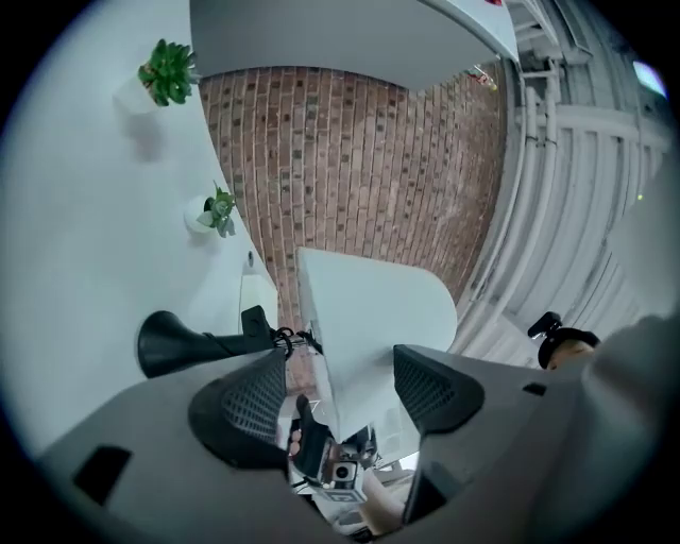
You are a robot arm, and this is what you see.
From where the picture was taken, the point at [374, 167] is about 76.1 centimetres away.
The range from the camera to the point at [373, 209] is 87.7 centimetres.
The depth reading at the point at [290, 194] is 74.5 centimetres.
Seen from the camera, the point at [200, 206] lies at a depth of 18.6 centimetres.
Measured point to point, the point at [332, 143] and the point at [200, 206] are 72.5 centimetres apart.
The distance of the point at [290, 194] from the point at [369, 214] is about 44.0 centimetres.
